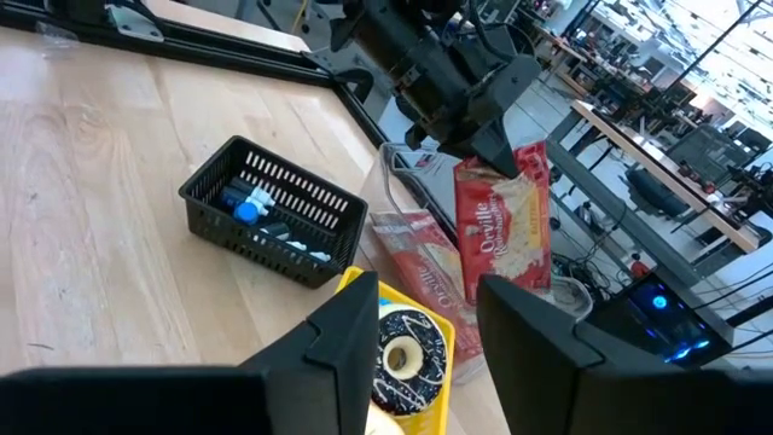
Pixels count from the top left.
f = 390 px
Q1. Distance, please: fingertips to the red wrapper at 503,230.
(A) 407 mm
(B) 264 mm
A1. (B) 264 mm

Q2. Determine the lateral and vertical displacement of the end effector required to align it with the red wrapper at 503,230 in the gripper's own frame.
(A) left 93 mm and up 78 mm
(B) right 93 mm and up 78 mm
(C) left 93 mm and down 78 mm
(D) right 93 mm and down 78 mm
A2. (D) right 93 mm and down 78 mm

